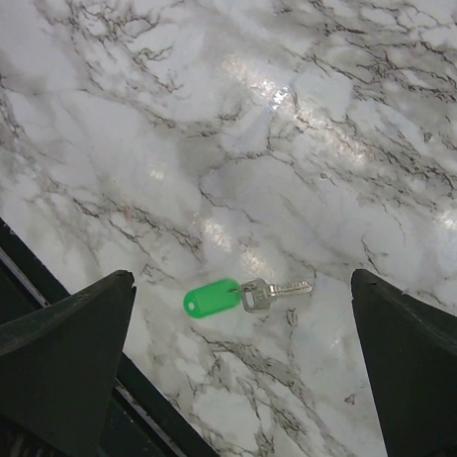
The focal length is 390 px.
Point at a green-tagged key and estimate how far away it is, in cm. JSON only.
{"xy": [217, 297], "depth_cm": 29.1}
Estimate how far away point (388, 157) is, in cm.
25.5
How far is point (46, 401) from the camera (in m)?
0.09
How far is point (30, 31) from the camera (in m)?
0.34
